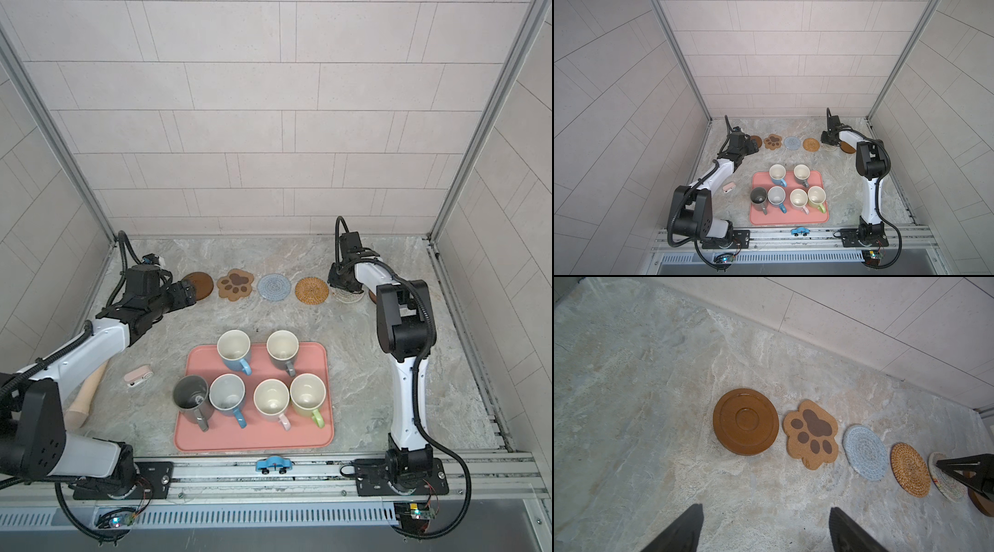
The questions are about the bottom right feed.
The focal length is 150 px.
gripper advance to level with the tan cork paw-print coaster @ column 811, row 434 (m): 0.18
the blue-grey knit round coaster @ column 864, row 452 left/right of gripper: right
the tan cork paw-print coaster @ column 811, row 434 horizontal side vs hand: right
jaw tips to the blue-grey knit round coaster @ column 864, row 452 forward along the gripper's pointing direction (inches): 7
